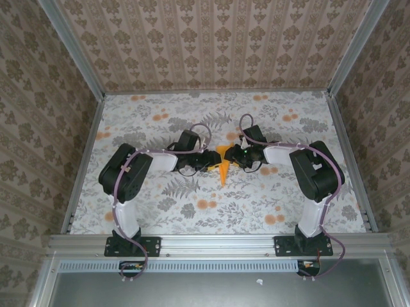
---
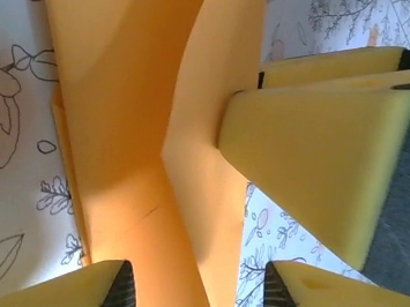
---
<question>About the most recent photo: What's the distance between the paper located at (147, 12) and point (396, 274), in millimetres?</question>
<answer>75 millimetres or so.</answer>
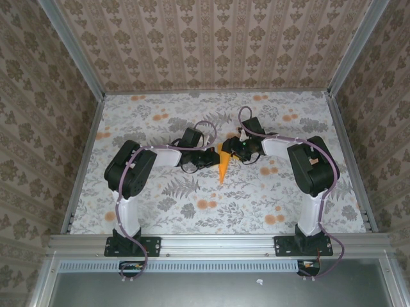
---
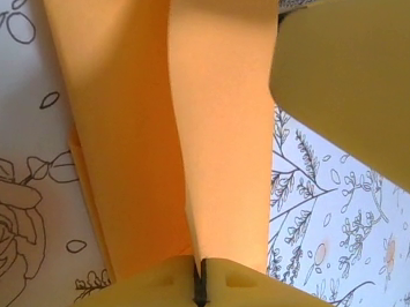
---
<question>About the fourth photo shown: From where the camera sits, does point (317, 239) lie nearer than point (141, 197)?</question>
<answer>No</answer>
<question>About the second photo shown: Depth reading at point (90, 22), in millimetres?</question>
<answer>About 89 millimetres.</answer>
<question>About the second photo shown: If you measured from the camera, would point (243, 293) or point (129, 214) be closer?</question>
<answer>point (129, 214)</answer>
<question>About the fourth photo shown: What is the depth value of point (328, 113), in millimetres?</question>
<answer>Approximately 64 millimetres.</answer>
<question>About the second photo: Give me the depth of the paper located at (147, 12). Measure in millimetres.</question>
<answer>Roughly 100 millimetres.</answer>
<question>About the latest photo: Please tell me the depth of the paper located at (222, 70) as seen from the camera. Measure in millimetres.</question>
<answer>95 millimetres.</answer>
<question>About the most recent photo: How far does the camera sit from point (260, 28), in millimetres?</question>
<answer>Roughly 98 millimetres.</answer>
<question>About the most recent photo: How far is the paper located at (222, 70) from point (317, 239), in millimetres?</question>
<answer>My estimate is 105 millimetres.</answer>
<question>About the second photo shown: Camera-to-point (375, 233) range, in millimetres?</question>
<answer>Roughly 85 millimetres from the viewpoint.</answer>
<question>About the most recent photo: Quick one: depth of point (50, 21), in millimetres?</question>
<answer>It's 76 millimetres away.</answer>
